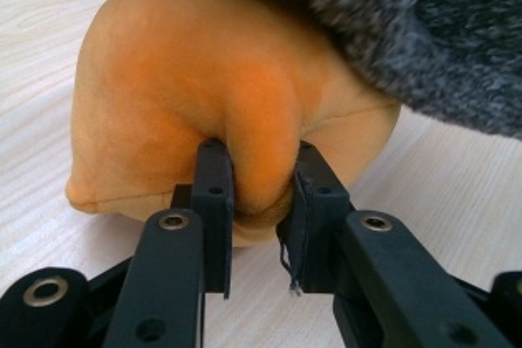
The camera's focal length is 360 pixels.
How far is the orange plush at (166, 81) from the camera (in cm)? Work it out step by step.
Real size ≈ 7.3 cm
Edge pixels: (100, 10), (288, 211)
Size in pixels = √((288 − 100)² + (211 − 10)²) = 275 px
Distance = focal length × real size / size in pixels = 360 × 7.3 / 275 = 9.6 cm
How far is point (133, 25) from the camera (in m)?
0.09
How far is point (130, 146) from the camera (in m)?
0.10
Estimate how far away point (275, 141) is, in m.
0.08
